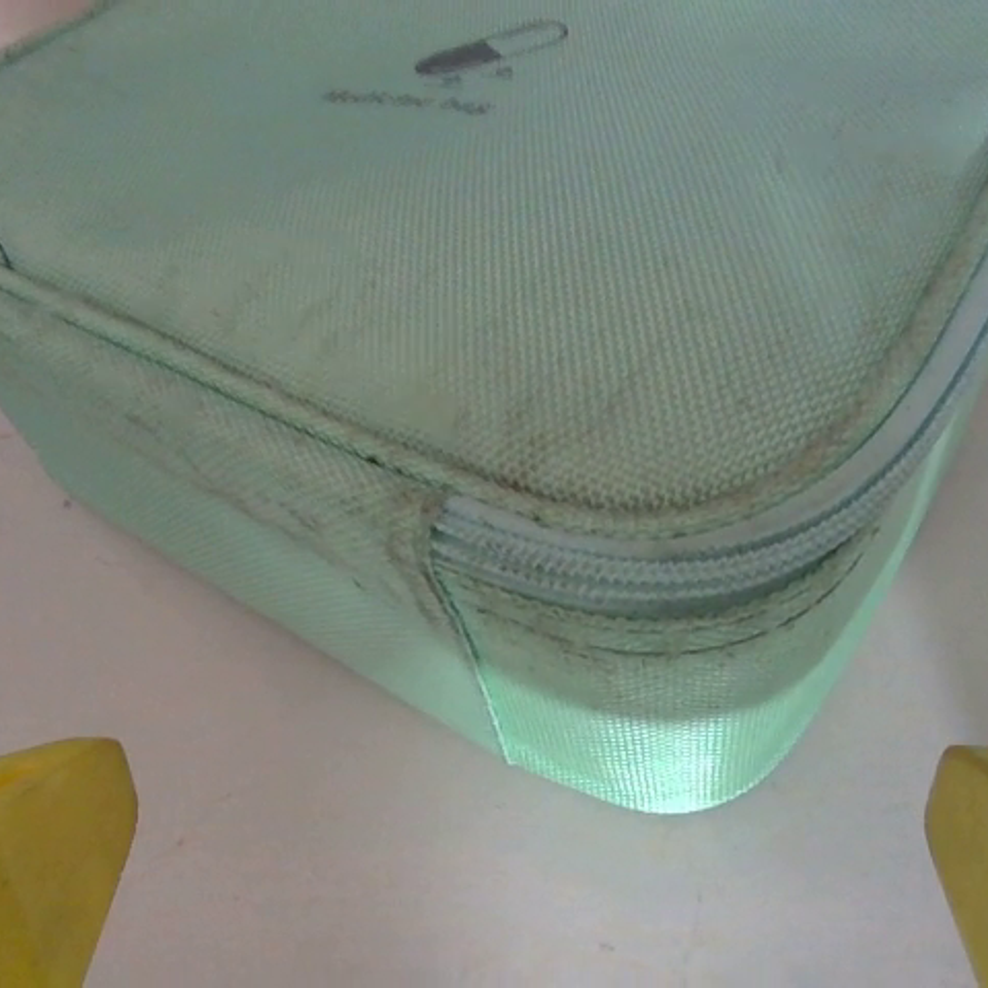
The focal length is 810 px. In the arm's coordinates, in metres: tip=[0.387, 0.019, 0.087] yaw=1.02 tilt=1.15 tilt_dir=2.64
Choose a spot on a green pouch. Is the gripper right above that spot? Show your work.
Green pouch: pixel (484, 268)
Where the gripper would land: (575, 922)
Error right in the picture ≈ -0.006 m
Error up in the picture ≈ 0.081 m
Picture right, in the arm's axes = (cos(yaw), sin(yaw)) = (cos(1.02), sin(1.02)) = (0.523, 0.852)
Picture up, in the arm's axes = (-sin(yaw), cos(yaw)) = (-0.852, 0.523)
Move = error right × picture right + error up × picture up = -0.006 × (0.523, 0.852) + 0.081 × (-0.852, 0.523) = (-0.072, 0.037) m
Target = tip + move = (0.387, 0.019) + (-0.072, 0.037) = (0.315, 0.056) m
Distance to move = √((-0.072)² + 0.037²) = 0.081 m
Lined up (within 0.02 m)? 0.081 ≥ 0.02, so no
